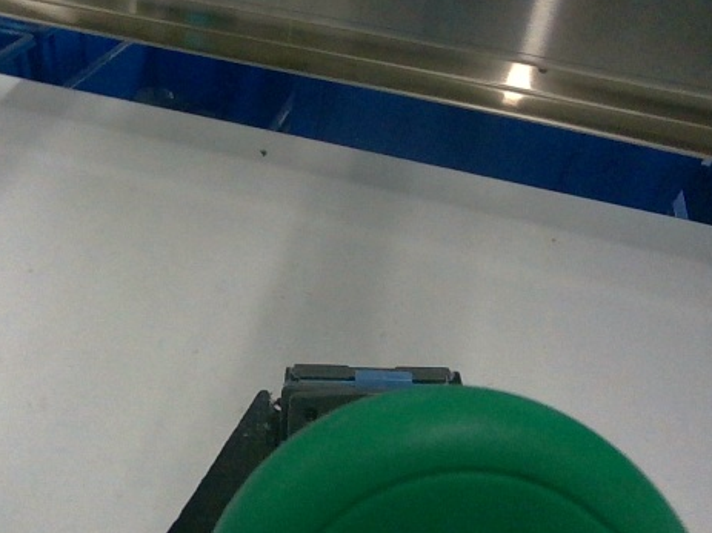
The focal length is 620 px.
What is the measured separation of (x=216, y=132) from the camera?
45.2 cm

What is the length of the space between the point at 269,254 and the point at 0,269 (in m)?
0.164

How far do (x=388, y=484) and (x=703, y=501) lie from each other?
309 millimetres

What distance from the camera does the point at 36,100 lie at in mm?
463

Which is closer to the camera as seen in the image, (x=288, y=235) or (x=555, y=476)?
(x=555, y=476)

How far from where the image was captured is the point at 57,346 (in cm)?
32.6

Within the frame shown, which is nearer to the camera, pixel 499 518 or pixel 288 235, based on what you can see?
pixel 499 518

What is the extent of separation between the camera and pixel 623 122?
1.159 ft

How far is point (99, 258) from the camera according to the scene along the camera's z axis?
36.8cm

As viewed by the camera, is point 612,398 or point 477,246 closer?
point 612,398

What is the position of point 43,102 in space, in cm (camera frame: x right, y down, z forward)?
(-24.4, -12.9, 46.3)

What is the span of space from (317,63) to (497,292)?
0.174 meters

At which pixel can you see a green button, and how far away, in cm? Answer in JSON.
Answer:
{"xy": [455, 524], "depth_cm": 6.1}

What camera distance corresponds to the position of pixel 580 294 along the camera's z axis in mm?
384

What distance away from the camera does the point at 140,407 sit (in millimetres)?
308

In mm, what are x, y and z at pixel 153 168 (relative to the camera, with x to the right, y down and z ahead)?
(-143, -69, 423)

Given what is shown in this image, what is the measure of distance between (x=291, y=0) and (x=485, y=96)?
0.122 m

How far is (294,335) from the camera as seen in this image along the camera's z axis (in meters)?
0.345
